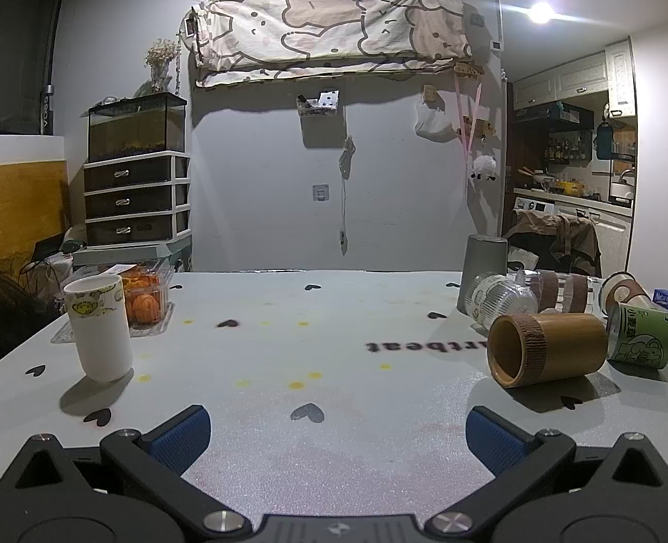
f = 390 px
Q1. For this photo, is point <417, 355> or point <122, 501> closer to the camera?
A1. point <122, 501>

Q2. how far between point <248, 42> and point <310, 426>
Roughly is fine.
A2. 1287 millimetres

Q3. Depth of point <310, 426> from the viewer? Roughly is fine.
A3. 296 millimetres

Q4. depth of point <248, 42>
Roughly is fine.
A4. 1151 millimetres

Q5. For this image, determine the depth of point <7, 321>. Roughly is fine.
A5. 708 millimetres

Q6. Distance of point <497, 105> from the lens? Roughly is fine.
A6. 1241 millimetres

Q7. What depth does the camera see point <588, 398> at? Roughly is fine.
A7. 315 millimetres

